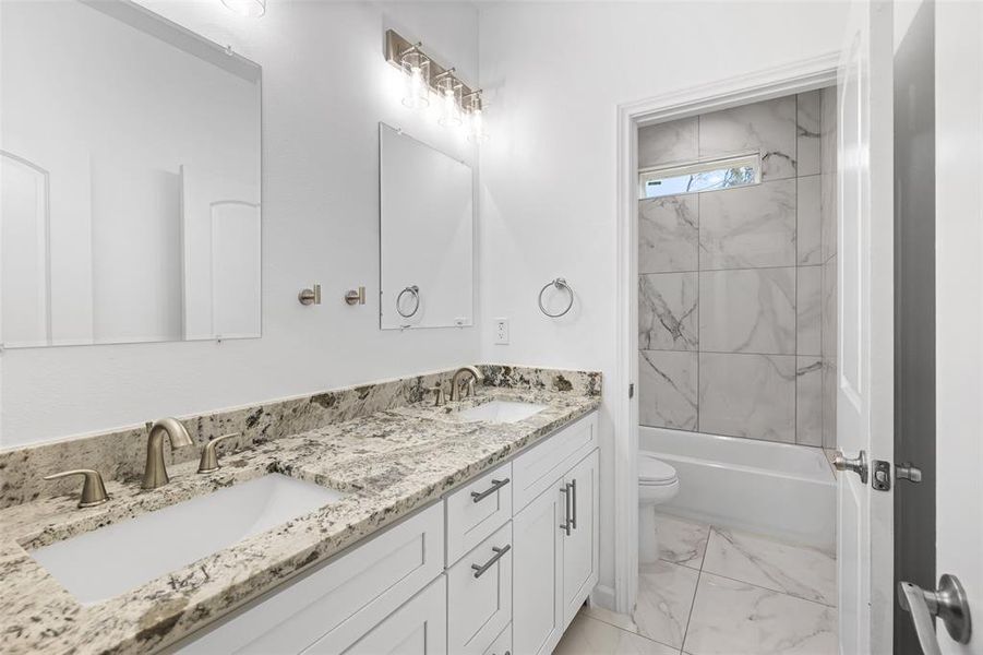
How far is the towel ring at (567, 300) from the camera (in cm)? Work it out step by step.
Opposite edges: (557, 277), (557, 318)
Physical size ≈ 18.2 cm
Size in pixels = 318 - 277 = 41 px
Focal length ≈ 450 px
Distance = focal length · physical size / size in pixels = 450 · 18.2 / 41 = 199.8 cm
